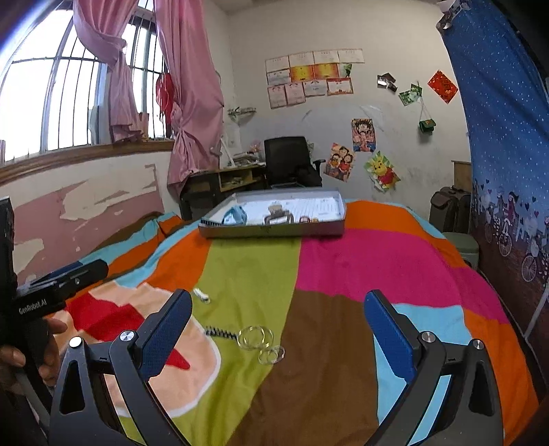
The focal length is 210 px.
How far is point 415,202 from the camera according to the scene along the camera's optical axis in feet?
6.518

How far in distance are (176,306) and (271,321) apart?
260 mm

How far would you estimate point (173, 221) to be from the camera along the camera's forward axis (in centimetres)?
111.3

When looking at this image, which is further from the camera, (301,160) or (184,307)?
(301,160)

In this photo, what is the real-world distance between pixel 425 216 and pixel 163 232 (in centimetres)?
247.7

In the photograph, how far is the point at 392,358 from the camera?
6.8 centimetres

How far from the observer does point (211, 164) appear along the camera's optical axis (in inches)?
73.76

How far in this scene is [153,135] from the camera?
4.175 ft

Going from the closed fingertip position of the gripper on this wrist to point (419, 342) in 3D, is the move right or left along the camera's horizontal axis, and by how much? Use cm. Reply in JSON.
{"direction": "right", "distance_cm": 5.2}

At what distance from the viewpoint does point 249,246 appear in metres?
0.460

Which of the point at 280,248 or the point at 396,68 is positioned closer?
the point at 280,248

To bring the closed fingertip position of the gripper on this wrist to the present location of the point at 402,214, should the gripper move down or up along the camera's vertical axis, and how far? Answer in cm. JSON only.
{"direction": "up", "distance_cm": 8.4}

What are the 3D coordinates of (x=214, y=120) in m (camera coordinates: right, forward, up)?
(-0.629, 1.803, 1.106)

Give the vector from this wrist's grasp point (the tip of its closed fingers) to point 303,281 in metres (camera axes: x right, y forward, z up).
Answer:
(0.044, 0.245, -0.050)

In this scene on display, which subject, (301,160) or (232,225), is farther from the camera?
(301,160)

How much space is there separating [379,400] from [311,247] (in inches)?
11.98

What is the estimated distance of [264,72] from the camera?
80.68 inches

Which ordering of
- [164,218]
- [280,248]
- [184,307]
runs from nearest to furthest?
[184,307] < [280,248] < [164,218]

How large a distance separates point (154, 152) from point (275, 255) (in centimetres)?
132.4

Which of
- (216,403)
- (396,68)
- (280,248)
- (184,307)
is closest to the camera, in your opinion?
(184,307)

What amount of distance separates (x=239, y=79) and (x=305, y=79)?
0.882m

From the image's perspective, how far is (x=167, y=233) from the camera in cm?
96.7

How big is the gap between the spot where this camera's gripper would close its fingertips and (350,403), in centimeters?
17.0

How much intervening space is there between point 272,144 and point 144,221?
5.171 ft

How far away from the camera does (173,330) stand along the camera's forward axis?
81 millimetres

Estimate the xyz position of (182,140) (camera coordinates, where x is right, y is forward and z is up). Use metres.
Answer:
(-0.774, 1.474, 0.751)

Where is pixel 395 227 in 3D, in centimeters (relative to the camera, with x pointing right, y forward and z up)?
(26.4, 42.9, 1.3)
